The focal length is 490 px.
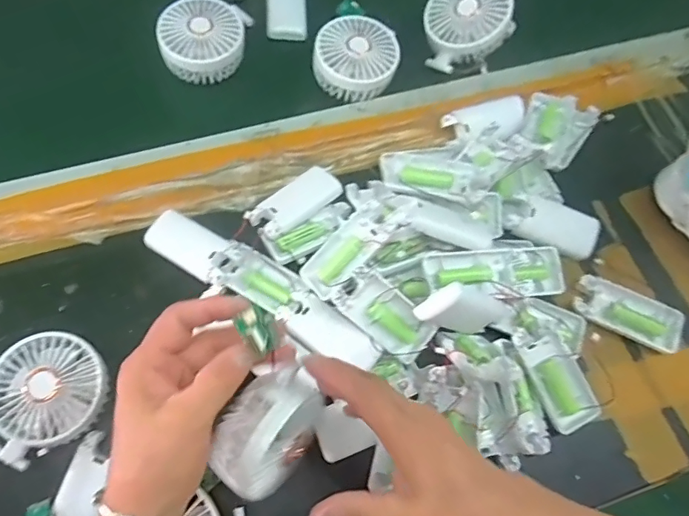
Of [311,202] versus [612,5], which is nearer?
[311,202]

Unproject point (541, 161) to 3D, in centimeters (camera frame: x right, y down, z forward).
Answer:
(20.1, -9.9, 55.0)

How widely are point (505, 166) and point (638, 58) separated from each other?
26.3 cm

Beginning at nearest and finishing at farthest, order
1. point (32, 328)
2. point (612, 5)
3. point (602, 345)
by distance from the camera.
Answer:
point (32, 328) → point (602, 345) → point (612, 5)

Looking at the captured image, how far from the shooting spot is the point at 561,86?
1.972ft

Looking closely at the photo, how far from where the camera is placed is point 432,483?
27.5 centimetres

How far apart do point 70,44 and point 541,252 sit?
69.2 centimetres

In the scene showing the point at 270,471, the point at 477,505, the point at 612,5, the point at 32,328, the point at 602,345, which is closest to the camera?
the point at 477,505

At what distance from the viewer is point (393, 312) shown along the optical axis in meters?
0.424

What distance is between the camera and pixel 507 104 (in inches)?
22.44

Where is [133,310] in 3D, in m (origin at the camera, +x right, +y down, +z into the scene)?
(-0.194, 0.048, 0.421)

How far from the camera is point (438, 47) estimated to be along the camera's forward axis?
0.574 m

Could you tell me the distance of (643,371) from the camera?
0.484 meters

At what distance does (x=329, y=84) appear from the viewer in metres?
0.535

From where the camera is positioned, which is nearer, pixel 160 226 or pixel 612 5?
pixel 160 226

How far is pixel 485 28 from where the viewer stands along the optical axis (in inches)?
21.98

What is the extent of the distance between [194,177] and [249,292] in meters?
0.133

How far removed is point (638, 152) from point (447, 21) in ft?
0.853

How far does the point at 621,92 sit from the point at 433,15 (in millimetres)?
246

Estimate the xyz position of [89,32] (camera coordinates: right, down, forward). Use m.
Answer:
(-0.378, -0.331, 0.694)

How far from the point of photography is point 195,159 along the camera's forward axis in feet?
1.568

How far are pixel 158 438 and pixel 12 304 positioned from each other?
0.276 meters

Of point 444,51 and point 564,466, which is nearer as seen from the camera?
point 564,466
